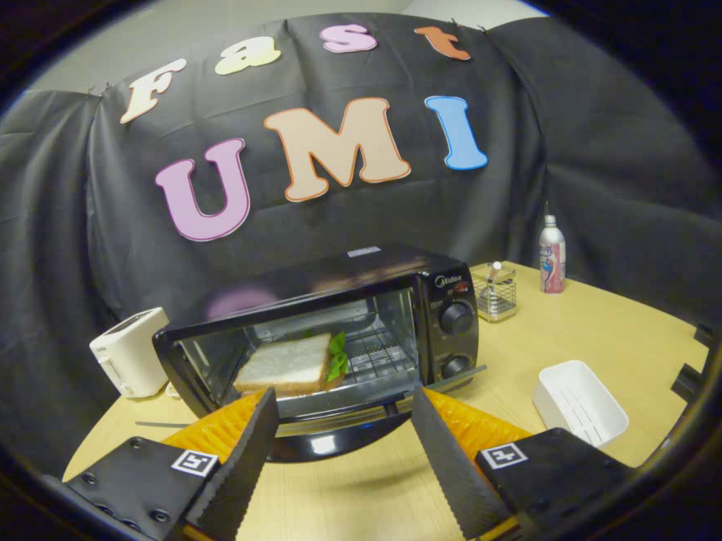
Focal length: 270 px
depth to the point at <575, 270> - 0.85 meters
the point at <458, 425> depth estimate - 0.09 meters
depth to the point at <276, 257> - 0.73 meters
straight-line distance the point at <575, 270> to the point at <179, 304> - 1.46 meters
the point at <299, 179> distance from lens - 0.69 meters
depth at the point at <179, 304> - 0.70 meters
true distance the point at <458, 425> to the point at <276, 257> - 0.71 meters
